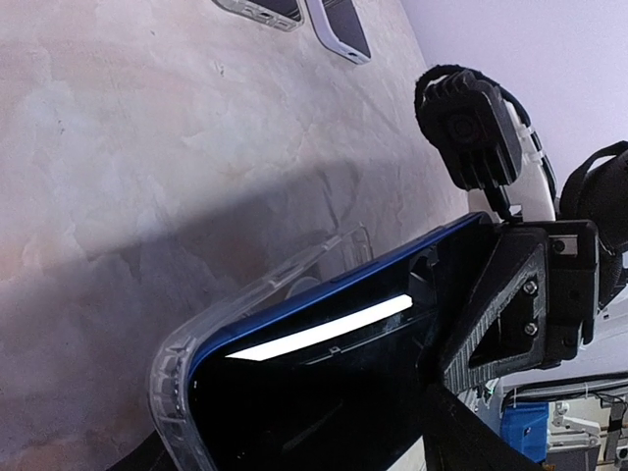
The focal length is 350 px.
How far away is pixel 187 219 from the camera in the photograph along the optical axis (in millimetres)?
113

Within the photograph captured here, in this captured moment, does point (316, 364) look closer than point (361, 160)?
Yes

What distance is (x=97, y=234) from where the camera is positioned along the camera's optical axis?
0.279ft

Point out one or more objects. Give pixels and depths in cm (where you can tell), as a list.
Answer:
- clear phone case [172, 373]
- blue-edged phone [324, 393]: 8.0 cm

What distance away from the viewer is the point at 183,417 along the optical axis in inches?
2.28

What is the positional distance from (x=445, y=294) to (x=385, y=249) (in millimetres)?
125

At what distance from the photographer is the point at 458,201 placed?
51.9cm

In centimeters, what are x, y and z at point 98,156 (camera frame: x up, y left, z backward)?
(2.4, 6.5, -8.8)

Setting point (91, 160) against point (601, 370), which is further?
point (601, 370)

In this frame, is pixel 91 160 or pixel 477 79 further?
pixel 477 79

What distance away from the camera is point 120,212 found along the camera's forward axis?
0.303 ft

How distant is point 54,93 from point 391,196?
0.782 ft

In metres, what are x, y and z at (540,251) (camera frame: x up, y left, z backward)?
(-0.007, -0.099, -0.130)

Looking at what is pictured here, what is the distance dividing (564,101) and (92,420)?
76.7 cm

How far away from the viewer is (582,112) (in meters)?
0.500

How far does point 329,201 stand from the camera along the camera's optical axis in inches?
7.51

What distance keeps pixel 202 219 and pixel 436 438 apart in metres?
0.104

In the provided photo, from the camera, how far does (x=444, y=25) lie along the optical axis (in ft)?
1.994
